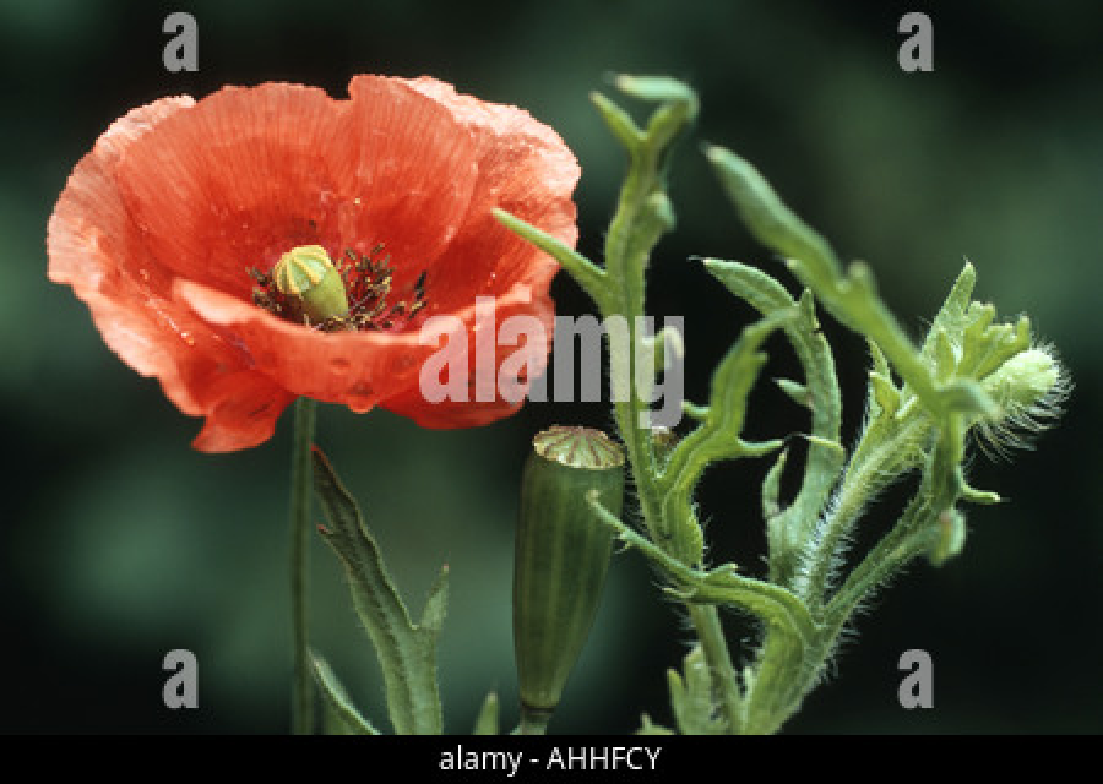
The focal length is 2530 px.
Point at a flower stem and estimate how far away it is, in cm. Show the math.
Pixel: (302, 567)
Endpoints: (300, 733), (302, 398)
Size in pixels = √((302 − 300)² + (733 − 398)²) = 335 px
Actual size ≈ 2.9 cm
Depth = focal length × actual size / size in pixels = 2530 × 2.9 / 335 = 21.9 cm
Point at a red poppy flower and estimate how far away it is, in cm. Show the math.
Pixel: (327, 194)
Endpoints: (52, 273), (572, 209)
Size in pixels = √((572 − 52)² + (273 − 209)²) = 524 px
Actual size ≈ 4.8 cm
Depth = focal length × actual size / size in pixels = 2530 × 4.8 / 524 = 23.2 cm
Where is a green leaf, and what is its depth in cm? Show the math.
Pixel: (805, 395)
Endpoints: (773, 278), (790, 579)
Size in pixels = √((790 − 773)² + (579 − 278)²) = 301 px
Actual size ≈ 2.6 cm
Depth = focal length × actual size / size in pixels = 2530 × 2.6 / 301 = 21.9 cm
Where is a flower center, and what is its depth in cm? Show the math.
Pixel: (334, 290)
Endpoints: (253, 280), (425, 302)
Size in pixels = √((425 − 253)² + (302 − 280)²) = 173 px
Actual size ≈ 1.6 cm
Depth = focal length × actual size / size in pixels = 2530 × 1.6 / 173 = 23.4 cm
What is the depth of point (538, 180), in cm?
23.1
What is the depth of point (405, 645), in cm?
22.6
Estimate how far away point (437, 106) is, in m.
0.230
